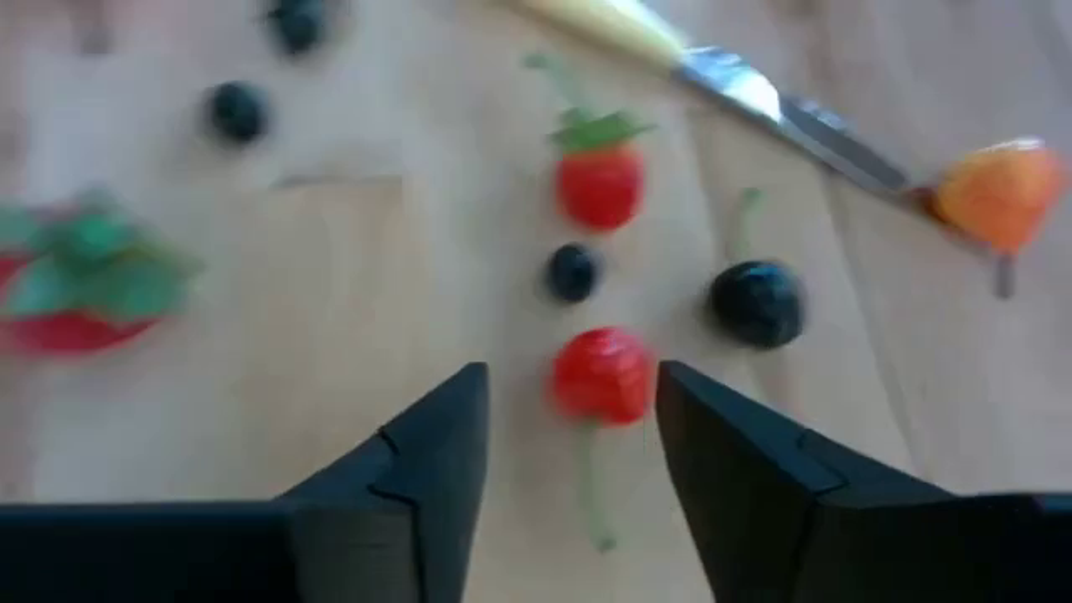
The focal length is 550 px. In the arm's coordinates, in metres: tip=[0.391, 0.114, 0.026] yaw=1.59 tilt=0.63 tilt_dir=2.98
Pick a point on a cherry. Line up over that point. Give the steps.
Cherry: pixel (602, 372)
Where the gripper would land: (556, 402)
Error right in the image ≈ 0.009 m
Error up in the image ≈ 0.006 m
Image right, in the arm's axes = (cos(yaw), sin(yaw)) = (cos(1.59), sin(1.59)) = (-0.019, 1.000)
Image up, in the arm's axes = (-sin(yaw), cos(yaw)) = (-1.000, -0.019)
Move = error right · image right + error up · image up = 0.009 · (-0.019, 1.000) + 0.006 · (-1.000, -0.019) = (-0.006, 0.009) m
Target = tip + move = (0.391, 0.114) + (-0.006, 0.009) = (0.385, 0.123) m
Length of the move = √((-0.006)² + 0.009²) = 0.011 m
Lined up before moving (within 0.02 m)? 0.011 < 0.02, so yes
